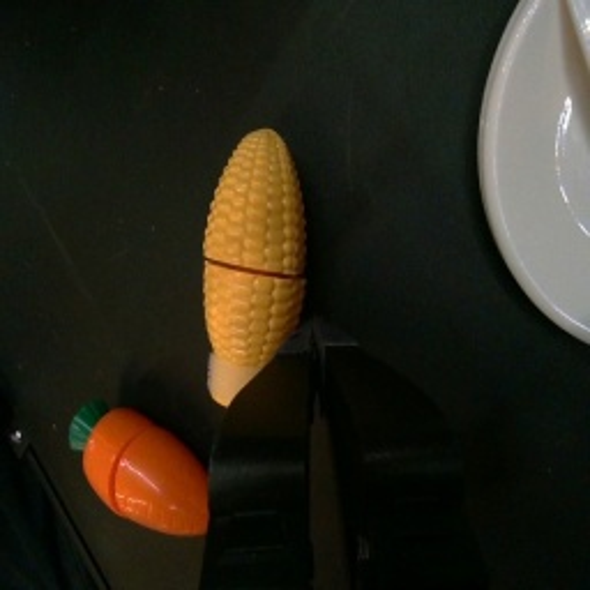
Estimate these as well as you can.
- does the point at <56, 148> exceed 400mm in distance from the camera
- No.
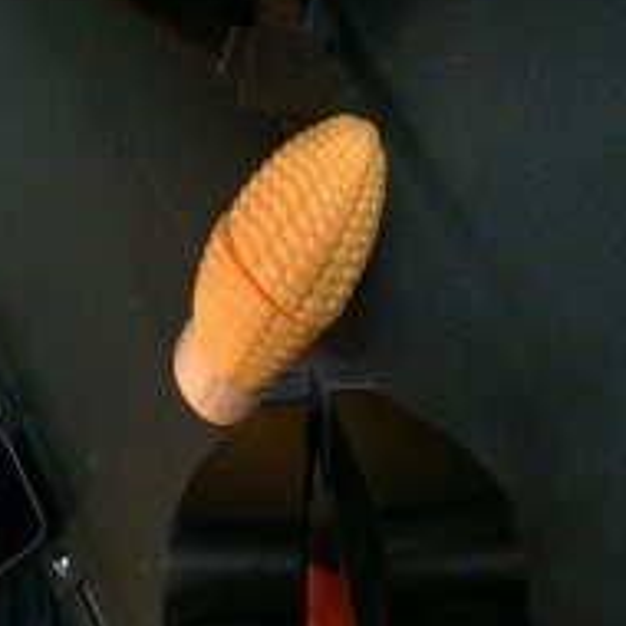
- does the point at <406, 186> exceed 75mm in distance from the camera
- Yes.
